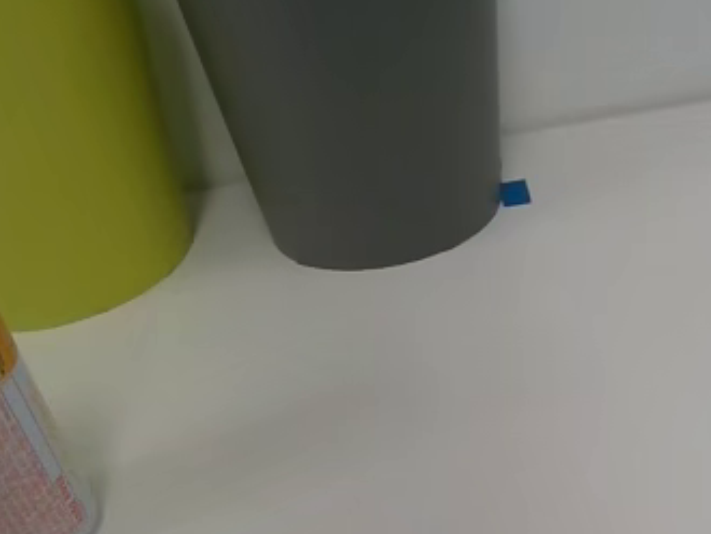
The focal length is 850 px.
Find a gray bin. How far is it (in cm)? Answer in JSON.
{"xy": [347, 26], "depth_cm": 41.7}
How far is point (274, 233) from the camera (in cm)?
54.5
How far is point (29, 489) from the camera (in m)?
0.32
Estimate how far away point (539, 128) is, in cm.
65.7
